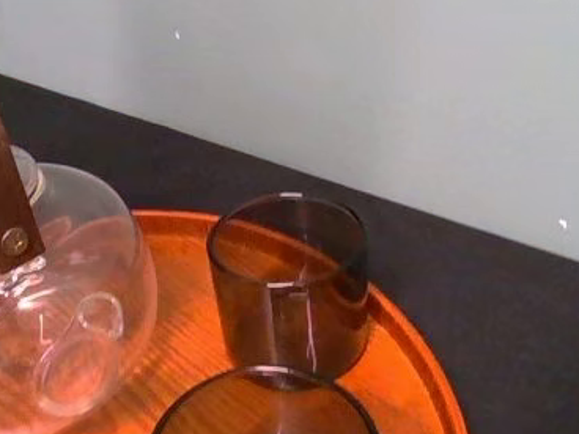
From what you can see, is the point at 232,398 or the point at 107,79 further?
the point at 107,79

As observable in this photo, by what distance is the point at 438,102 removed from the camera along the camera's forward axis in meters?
0.368

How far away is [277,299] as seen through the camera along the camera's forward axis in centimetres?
24.4

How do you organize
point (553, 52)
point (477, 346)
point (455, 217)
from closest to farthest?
point (477, 346) → point (553, 52) → point (455, 217)

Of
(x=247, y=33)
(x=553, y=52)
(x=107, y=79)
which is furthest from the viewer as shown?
(x=107, y=79)

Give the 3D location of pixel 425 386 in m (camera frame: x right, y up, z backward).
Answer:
(0.057, -0.071, -0.259)

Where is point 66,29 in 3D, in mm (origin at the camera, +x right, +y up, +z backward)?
(-209, 176, -585)

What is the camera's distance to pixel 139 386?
0.273 meters

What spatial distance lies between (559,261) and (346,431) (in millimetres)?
209

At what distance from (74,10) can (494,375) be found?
48.0 cm

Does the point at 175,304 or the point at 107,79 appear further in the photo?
the point at 107,79

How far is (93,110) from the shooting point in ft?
1.938

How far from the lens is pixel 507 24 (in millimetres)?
324

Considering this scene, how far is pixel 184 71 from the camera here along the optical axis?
0.503m

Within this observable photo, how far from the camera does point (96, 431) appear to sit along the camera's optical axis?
25.1 cm

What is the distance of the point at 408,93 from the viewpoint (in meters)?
0.379

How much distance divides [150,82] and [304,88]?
0.563 feet

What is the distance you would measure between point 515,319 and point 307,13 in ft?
0.736

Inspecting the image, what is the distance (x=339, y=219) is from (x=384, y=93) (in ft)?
0.460

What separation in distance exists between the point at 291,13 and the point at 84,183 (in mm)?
194

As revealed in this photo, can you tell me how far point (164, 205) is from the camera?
0.423 m

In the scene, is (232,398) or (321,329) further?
(321,329)

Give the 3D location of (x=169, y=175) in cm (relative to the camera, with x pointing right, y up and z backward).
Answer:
(-9.0, 3.0, -46.0)
